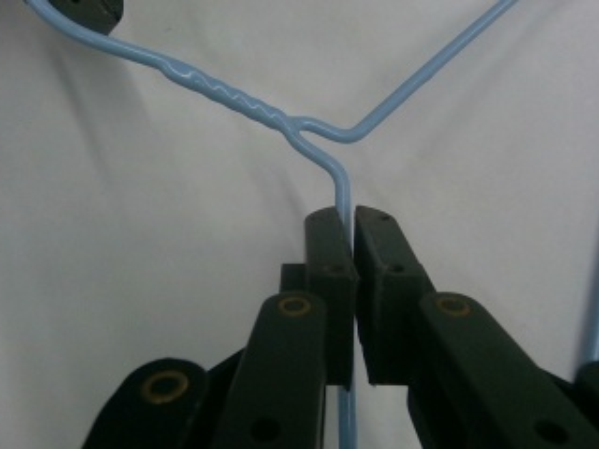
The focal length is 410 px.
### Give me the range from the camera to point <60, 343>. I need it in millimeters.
135

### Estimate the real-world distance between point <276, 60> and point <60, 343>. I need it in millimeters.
129

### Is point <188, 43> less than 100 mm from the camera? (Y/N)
N

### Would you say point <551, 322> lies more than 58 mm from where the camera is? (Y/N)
Y

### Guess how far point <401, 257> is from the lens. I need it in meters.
0.082

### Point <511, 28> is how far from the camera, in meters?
0.167

